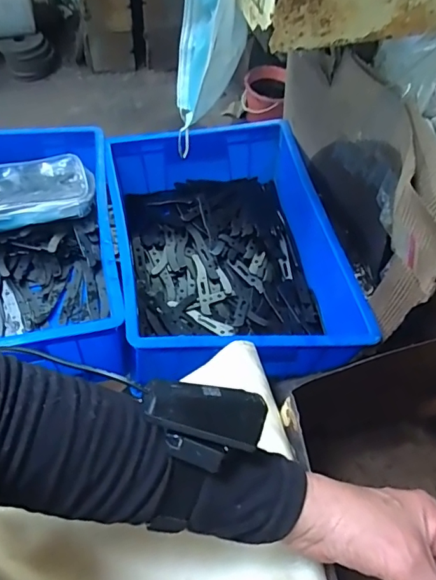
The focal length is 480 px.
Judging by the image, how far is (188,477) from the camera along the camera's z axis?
28.5 centimetres

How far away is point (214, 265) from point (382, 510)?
51.0 cm

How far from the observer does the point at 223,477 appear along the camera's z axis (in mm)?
288

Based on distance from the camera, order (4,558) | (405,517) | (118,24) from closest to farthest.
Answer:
(405,517) → (4,558) → (118,24)

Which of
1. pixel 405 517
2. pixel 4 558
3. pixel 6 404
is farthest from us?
pixel 4 558

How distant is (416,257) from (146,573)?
1.277ft

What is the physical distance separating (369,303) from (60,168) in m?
0.521

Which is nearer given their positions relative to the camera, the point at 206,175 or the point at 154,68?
the point at 206,175

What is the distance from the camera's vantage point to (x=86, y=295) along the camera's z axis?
0.730 m

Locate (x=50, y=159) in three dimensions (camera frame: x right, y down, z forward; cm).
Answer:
(-27.4, -21.2, 77.3)

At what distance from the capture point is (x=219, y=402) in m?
0.279

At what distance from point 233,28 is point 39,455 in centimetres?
42.6

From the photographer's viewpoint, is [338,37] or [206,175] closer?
[338,37]

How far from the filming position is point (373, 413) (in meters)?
0.560

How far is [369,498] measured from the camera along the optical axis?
30.5cm

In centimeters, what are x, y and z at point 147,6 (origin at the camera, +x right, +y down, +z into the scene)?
(-29.5, -118.7, 200.6)

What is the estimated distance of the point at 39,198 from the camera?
731 mm

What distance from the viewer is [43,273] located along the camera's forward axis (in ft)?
2.422

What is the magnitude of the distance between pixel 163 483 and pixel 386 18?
429mm

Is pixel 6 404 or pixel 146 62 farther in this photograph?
pixel 146 62

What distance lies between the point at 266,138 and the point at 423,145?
335 mm

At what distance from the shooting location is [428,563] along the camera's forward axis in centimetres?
28.1

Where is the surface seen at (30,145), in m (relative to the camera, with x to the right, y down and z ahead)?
(-0.301, -0.231, 0.758)
